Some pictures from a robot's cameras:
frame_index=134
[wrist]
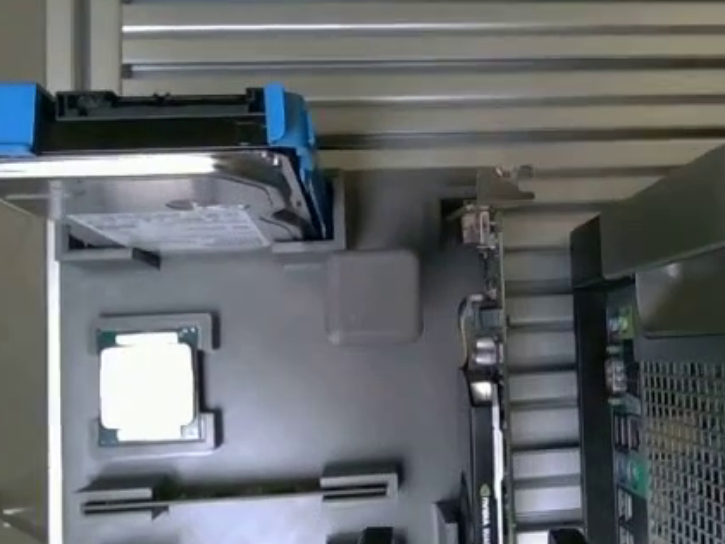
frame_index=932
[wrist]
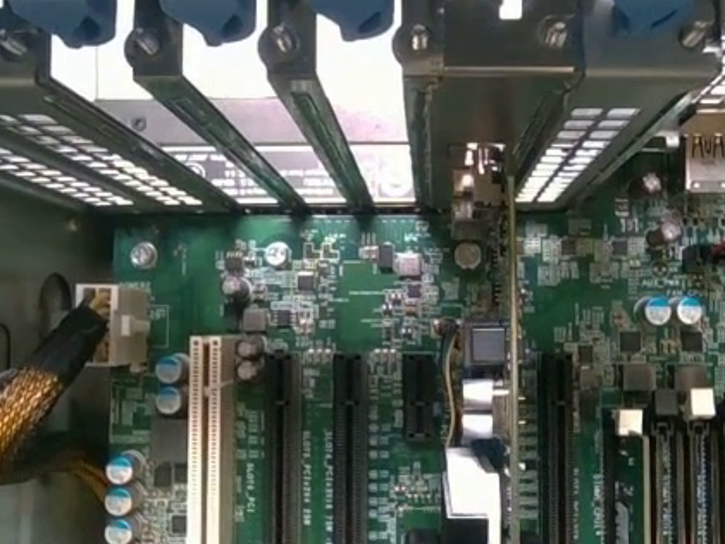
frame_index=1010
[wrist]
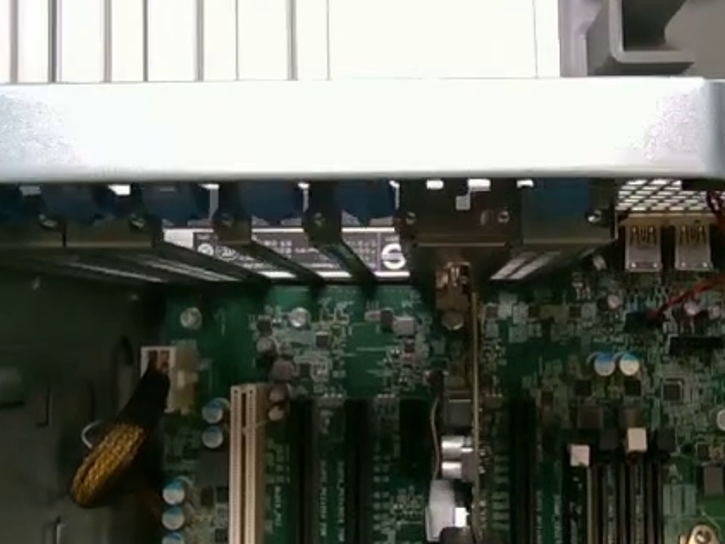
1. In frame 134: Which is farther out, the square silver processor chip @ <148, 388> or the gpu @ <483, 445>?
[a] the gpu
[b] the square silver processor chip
b
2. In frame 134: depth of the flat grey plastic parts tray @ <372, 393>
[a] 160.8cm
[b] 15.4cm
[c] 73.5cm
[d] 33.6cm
d
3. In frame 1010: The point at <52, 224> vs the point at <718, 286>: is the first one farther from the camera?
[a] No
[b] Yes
a
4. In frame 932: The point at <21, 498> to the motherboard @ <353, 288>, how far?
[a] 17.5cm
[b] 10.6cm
b
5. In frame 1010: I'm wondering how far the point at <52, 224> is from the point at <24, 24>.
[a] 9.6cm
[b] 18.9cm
b
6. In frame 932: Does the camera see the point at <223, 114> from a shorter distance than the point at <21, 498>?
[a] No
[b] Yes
b
